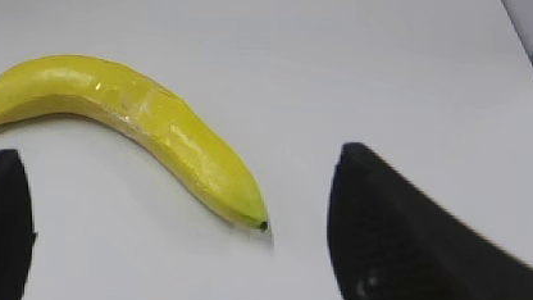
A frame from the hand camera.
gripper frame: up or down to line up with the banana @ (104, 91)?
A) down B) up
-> A
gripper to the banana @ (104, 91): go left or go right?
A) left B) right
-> A
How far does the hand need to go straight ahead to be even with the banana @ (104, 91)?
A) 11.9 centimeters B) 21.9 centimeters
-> B
